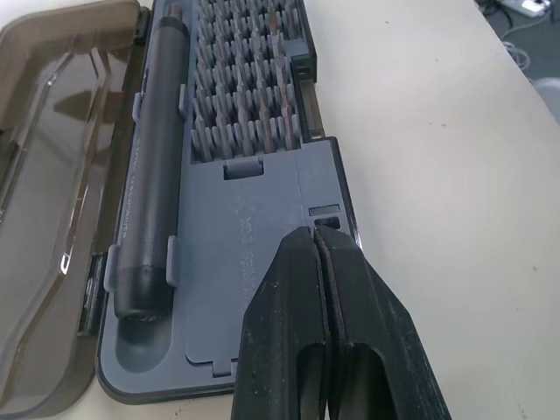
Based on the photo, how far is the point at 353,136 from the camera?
0.145 m

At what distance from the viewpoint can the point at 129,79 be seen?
6.44 inches

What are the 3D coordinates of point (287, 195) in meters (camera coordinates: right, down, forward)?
(0.002, -0.005, 0.114)

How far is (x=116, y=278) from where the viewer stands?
9.9 centimetres

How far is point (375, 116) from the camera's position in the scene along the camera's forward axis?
0.149 m

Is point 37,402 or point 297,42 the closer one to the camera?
point 37,402

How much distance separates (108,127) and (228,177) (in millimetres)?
83

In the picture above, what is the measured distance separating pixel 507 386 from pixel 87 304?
12.5cm

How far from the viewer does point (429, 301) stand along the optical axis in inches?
4.32

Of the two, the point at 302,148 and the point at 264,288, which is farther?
the point at 302,148

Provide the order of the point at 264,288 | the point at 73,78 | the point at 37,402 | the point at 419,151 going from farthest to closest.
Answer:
1. the point at 73,78
2. the point at 419,151
3. the point at 37,402
4. the point at 264,288

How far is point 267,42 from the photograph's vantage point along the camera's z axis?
15.4 centimetres

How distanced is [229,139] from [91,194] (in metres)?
0.069

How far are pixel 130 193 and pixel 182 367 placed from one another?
56 millimetres

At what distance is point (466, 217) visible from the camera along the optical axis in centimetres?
12.3

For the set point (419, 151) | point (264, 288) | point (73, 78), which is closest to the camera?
point (264, 288)

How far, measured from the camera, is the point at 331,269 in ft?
0.231

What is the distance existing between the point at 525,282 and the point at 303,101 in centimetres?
10.1

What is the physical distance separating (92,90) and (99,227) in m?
0.098

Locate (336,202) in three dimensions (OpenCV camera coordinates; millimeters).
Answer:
(18, -3, 110)

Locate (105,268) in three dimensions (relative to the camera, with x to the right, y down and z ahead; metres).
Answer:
(-0.056, 0.018, 0.110)

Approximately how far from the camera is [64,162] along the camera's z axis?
160 mm

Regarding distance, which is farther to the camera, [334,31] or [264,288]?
[334,31]
